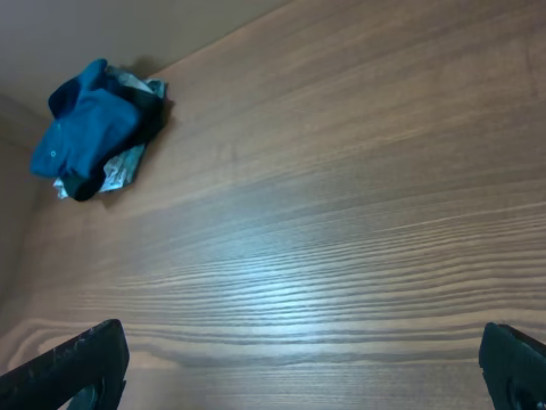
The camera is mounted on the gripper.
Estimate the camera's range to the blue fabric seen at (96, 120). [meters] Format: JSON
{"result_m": 0.713}
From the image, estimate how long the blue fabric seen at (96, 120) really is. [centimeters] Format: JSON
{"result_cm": 25.7}
